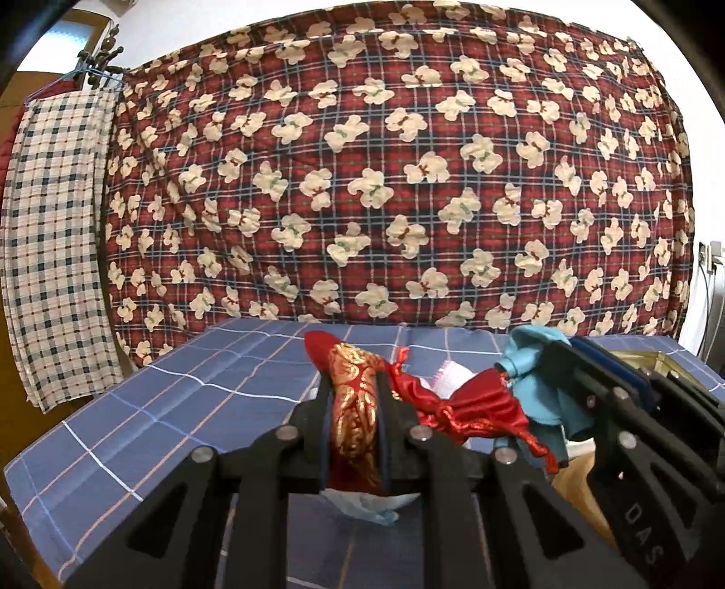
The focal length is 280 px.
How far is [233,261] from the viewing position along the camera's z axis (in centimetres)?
54.9

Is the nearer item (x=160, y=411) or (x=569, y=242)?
(x=160, y=411)

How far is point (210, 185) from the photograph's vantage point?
482mm

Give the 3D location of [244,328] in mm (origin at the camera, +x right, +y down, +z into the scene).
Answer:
(-219, 36, 520)

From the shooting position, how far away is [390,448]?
0.244 ft

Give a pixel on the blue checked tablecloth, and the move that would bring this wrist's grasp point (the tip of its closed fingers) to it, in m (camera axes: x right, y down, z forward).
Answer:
(135,430), offset (-0.235, 0.094, 0.076)

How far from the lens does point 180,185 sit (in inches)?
19.08

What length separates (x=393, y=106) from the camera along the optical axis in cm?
39.8

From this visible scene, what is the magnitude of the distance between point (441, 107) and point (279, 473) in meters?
0.546

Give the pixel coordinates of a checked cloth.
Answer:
(54, 236)

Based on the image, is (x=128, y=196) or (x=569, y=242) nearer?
(x=569, y=242)

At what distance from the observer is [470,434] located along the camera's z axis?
0.096 metres

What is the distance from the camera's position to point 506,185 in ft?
1.305

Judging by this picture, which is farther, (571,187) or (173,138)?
(173,138)

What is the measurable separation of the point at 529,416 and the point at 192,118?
74.7 cm

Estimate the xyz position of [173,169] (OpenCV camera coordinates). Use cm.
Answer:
(-41.5, -32.3, 47.4)

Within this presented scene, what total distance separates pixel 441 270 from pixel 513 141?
0.285m

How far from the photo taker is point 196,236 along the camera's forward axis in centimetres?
55.8

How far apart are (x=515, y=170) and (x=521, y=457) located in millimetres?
495
